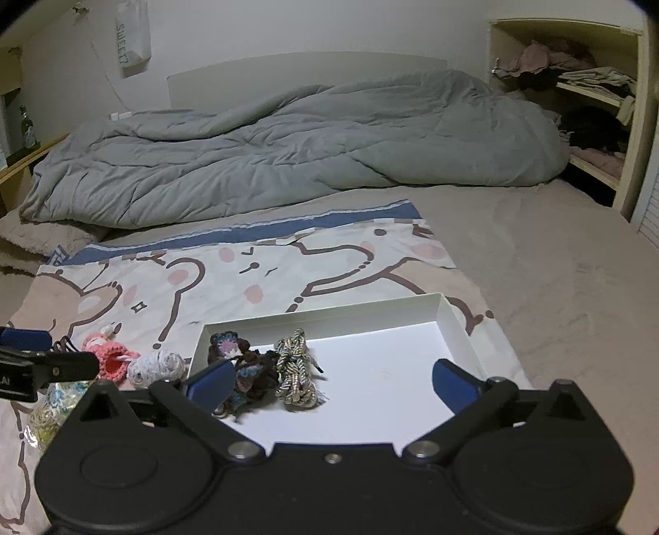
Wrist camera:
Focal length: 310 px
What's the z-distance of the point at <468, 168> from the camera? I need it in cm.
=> I'd say 76.4 centimeters.
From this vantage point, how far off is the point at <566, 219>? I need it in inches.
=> 24.7 inches, roughly.
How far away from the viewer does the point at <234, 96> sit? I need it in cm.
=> I'd estimate 99.2 centimeters.
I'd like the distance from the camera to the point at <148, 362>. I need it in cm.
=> Somewhere near 32.6 centimeters.
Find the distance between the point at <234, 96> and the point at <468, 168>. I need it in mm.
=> About 909 millimeters.
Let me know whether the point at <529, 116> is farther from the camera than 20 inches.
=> yes
